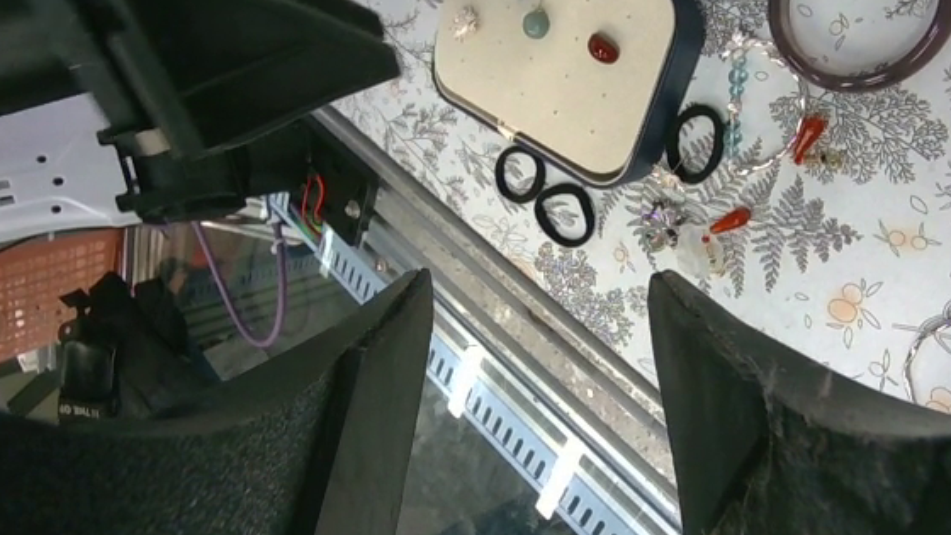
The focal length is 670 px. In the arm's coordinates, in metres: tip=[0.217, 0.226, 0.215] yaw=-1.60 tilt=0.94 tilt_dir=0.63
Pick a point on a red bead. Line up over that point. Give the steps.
Red bead: pixel (603, 50)
Spot straight below the gripper: (833, 175)
Error right in the image ≈ -0.102 m
Error up in the image ≈ 0.057 m
Image right, in the arm's axes = (cos(yaw), sin(yaw)) = (cos(-1.60), sin(-1.60)) = (-0.029, -1.000)
Image up, in the arm's axes = (-sin(yaw), cos(yaw)) = (1.000, -0.029)
Move = error right × image right + error up × image up = -0.102 × (-0.029, -1.000) + 0.057 × (1.000, -0.029) = (0.060, 0.100) m
Target = tip + move = (0.217, 0.226) + (0.060, 0.100) = (0.277, 0.326) m
Distance to move = √(0.060² + 0.100²) = 0.117 m
Lined up before the move (within 0.02 m)? 0.117 ≥ 0.02, so no
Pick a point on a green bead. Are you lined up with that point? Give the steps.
Green bead: pixel (535, 21)
Spot straight below the gripper: (833, 175)
Error right in the image ≈ -0.144 m
Error up in the image ≈ 0.074 m
Image right, in the arm's axes = (cos(yaw), sin(yaw)) = (cos(-1.60), sin(-1.60)) = (-0.029, -1.000)
Image up, in the arm's axes = (-sin(yaw), cos(yaw)) = (1.000, -0.029)
Move = error right × image right + error up × image up = -0.144 × (-0.029, -1.000) + 0.074 × (1.000, -0.029) = (0.078, 0.142) m
Target = tip + move = (0.217, 0.226) + (0.078, 0.142) = (0.295, 0.368) m
Distance to move = √(0.078² + 0.142²) = 0.162 m
Lined up (within 0.02 m)? 0.162 ≥ 0.02, so no
